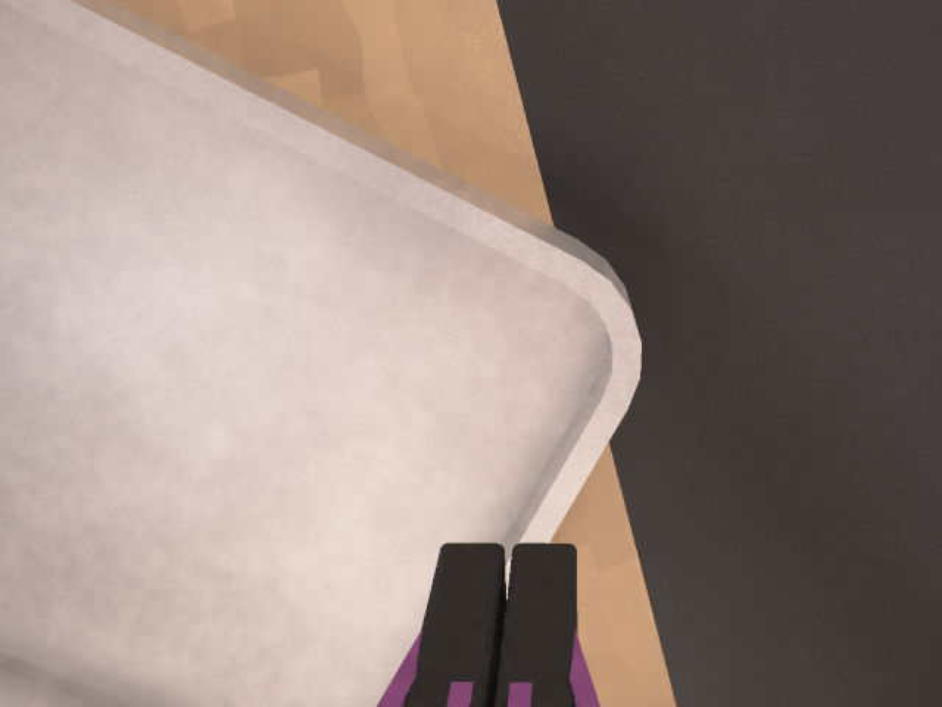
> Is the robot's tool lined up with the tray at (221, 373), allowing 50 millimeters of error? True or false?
false
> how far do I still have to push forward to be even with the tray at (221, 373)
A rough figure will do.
114 millimeters
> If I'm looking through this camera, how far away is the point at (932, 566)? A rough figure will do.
284 millimeters
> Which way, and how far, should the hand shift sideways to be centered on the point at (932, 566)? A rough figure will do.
117 millimeters to the right
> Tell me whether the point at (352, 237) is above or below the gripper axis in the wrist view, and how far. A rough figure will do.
23 millimeters up
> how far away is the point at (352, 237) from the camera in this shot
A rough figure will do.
247 millimeters
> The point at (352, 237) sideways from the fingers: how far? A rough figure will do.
48 millimeters to the left
